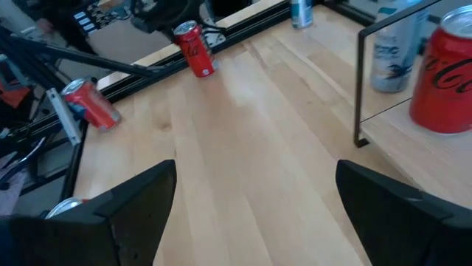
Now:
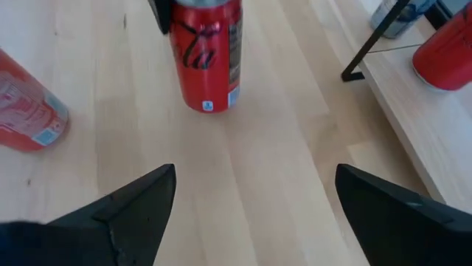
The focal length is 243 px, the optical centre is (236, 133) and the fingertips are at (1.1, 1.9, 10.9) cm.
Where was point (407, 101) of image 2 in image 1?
[413, 151]
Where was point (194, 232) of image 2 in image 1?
out of view
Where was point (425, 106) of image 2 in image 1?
[436, 152]
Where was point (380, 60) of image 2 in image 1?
[376, 122]
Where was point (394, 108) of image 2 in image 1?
[398, 160]
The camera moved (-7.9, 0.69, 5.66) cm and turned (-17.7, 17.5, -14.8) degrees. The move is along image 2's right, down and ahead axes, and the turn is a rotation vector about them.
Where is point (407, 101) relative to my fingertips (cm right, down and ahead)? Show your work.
In image 1: (413, 151)
Lens distortion: small
Corrected for the turn = (413, 151) rotated by (17.7, -17.5, 14.8) degrees = (318, 108)
Shift in x = 318 - 407 = -89 px
Pixels from centre = 318 - 236 = 82 px
Depth = (focal length · move right - pixels from centre · move ahead) / shift = (243 · (-7.9) - 82 · 5.66) / (-89) = (-1919.7 - 464.12) / (-89) = -2383.82 / (-89) = 26.8 cm
Right of the camera ≈ 19.2 cm
Down from the camera ≈ -3.5 cm
Offset = (right, down, depth) - fingertips = (19.2, -3.5, 26.8) - (1.1, 1.9, 10.9) = (18.1, -5.4, 15.9) cm
Between the fingers? no
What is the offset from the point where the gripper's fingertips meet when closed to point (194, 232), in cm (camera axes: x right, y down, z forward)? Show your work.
In image 1: out of view, so can't triangulate
Estimated depth ≈ 23.9 cm
Right of the camera = (x - centre x) · depth / focal length = (194 - 236) · 23.9 / 243 = -4.1 cm
Down from the camera = (y - centre y) · depth / focal length = (232 - 133) · 23.9 / 243 = 9.7 cm
Offset = (right, down, depth) - fingertips = (-4.1, 9.7, 23.9) - (1.1, 1.9, 10.9) = (-5.2, 7.8, 13.0) cm
Between the fingers? no
